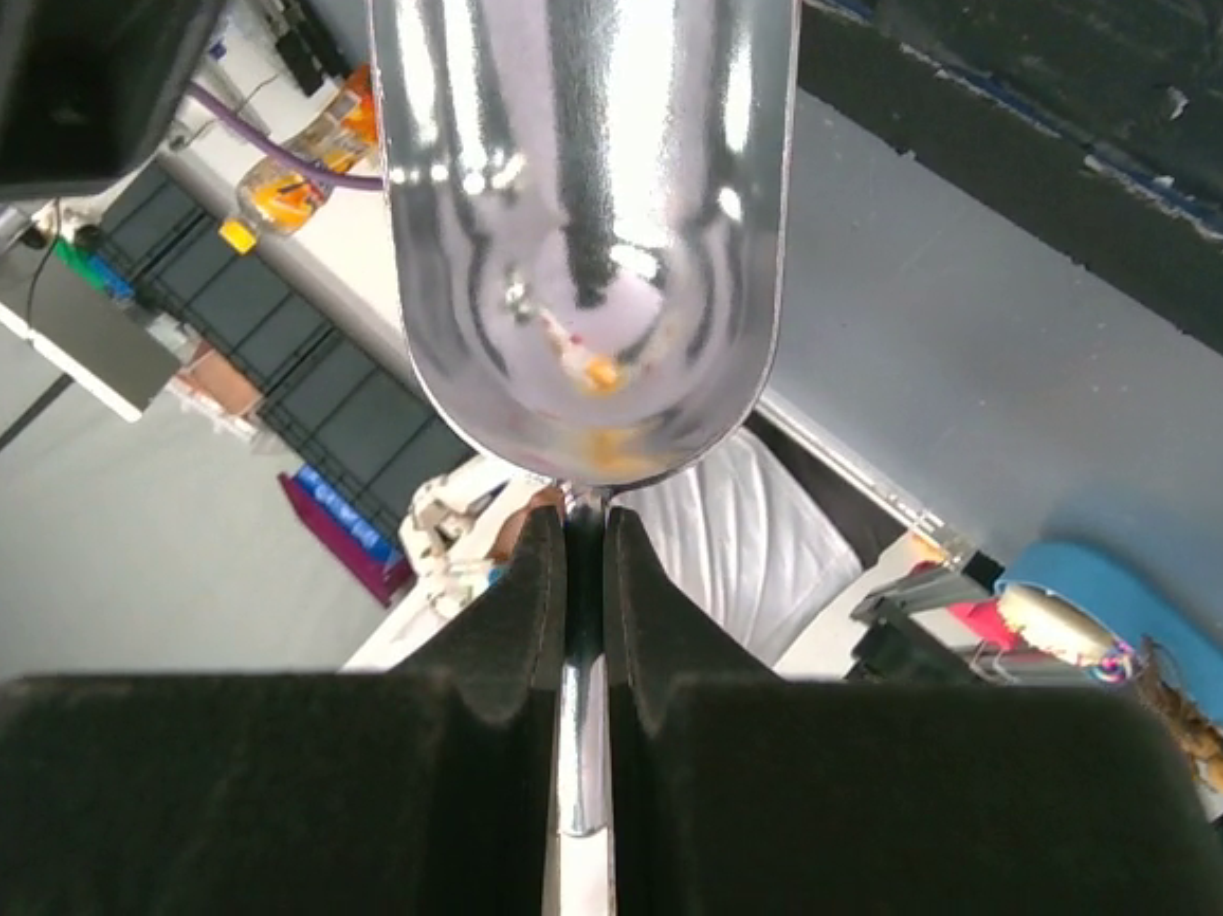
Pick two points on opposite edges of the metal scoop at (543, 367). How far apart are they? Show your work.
True size ≈ 5.3 cm
Endpoints: (415, 367), (769, 367)
Size in the image = 769 - 415 = 354 px
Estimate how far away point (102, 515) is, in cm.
268.9
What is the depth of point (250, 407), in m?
2.410
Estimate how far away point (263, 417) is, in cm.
240.6
